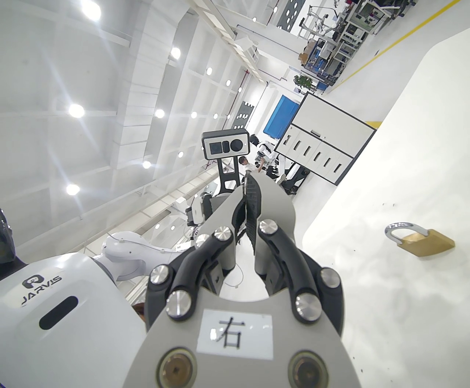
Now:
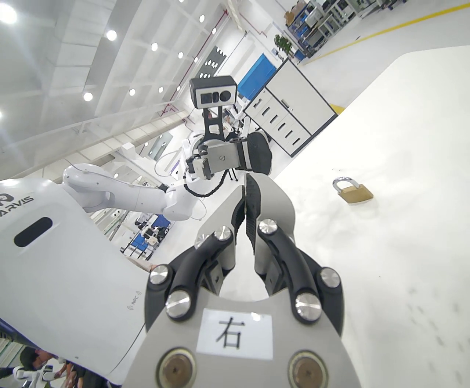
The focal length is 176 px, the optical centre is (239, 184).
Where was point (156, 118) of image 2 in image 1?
[202, 171]
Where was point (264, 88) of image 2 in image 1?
[291, 124]
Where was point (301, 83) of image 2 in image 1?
[330, 110]
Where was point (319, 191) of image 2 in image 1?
[373, 238]
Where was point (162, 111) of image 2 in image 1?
[206, 165]
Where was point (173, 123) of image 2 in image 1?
[216, 174]
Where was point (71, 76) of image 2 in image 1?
[130, 152]
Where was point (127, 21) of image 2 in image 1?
[168, 101]
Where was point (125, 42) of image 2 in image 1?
[171, 116]
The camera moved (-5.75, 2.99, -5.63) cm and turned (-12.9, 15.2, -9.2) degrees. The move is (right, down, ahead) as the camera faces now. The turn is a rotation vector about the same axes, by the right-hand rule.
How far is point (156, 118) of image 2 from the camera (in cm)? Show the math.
Match in image 1: (202, 171)
Lens distortion: small
With the camera's turn undone = (202, 171) rotated by (12.9, -15.2, 9.2) degrees = (152, 115)
Disparity in x = 152 - 156 = -4 px, too small to triangulate
Depth by eye: about 624.1 cm
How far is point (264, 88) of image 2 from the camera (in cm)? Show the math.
Match in image 1: (291, 124)
Lens distortion: small
With the camera's turn undone = (291, 124) rotated by (12.9, -15.2, 9.2) degrees = (258, 86)
Disparity in x = 258 - 264 = -6 px, too small to triangulate
Depth by eye: about 208.4 cm
